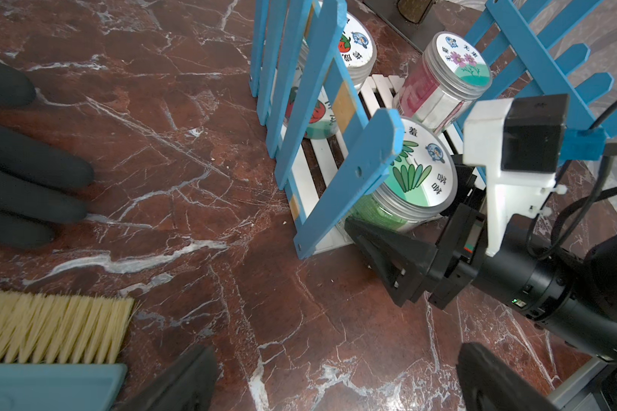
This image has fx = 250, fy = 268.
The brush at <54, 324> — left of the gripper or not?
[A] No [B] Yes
B
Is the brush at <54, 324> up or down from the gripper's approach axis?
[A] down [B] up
A
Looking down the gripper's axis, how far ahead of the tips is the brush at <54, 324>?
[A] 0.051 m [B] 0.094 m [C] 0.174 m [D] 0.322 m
A
